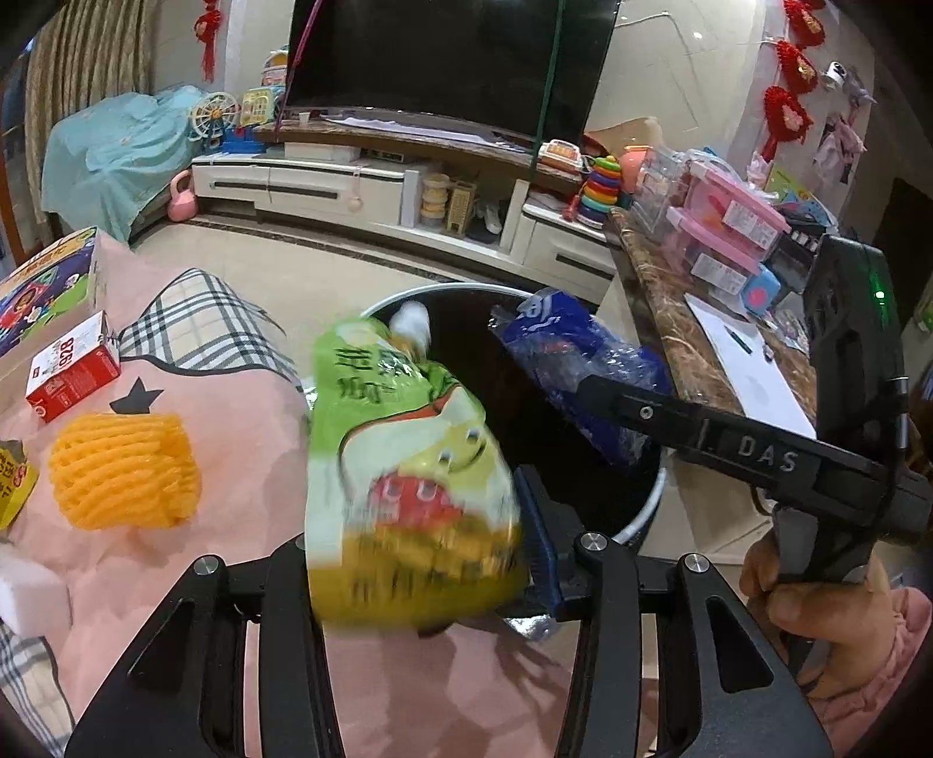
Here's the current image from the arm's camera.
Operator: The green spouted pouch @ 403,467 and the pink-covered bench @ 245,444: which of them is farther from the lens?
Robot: pink-covered bench
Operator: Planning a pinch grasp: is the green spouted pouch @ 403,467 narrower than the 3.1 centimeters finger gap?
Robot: no
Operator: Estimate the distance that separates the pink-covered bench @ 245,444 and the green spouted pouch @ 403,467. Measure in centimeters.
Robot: 12.5
